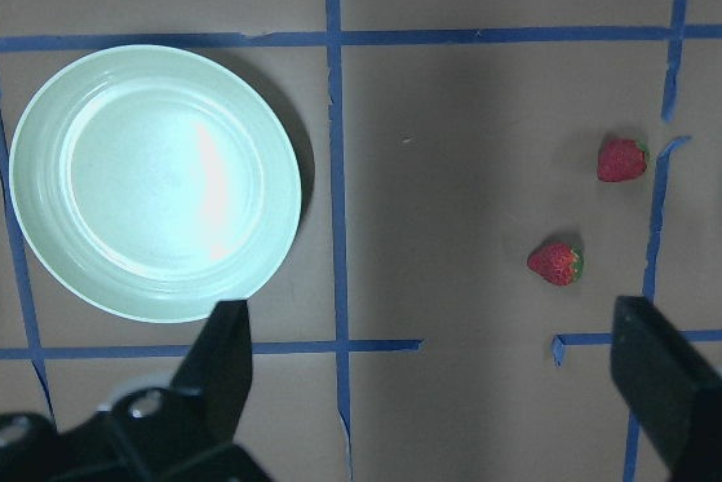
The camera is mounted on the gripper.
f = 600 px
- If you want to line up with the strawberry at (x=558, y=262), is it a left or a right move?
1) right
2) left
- 1
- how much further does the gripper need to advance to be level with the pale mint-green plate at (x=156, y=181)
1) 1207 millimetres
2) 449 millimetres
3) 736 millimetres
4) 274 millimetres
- 4
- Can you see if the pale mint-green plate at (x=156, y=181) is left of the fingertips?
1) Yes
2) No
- 1
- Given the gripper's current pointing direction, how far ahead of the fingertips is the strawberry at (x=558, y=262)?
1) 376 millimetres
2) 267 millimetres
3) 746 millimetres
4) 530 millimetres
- 2
